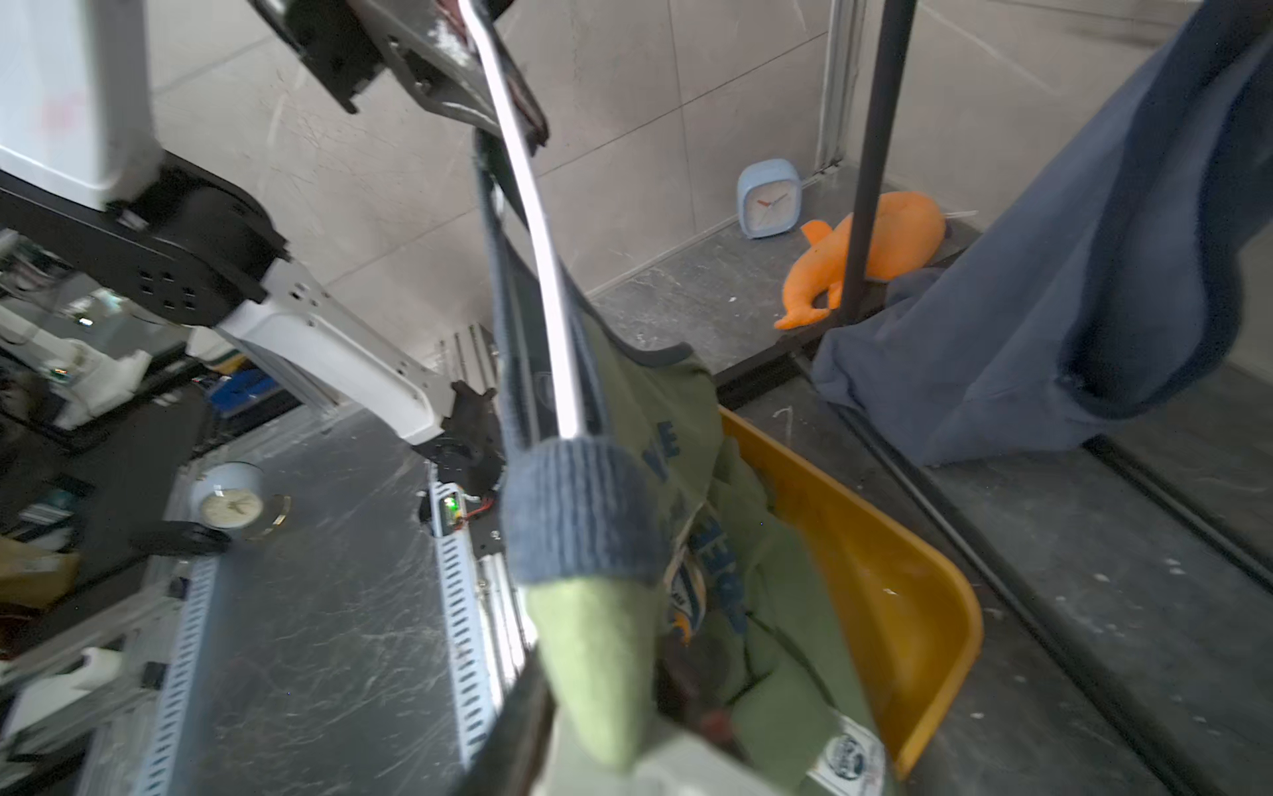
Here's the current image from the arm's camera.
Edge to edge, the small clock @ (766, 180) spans 3.7 inches.
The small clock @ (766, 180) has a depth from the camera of 26.4 inches.
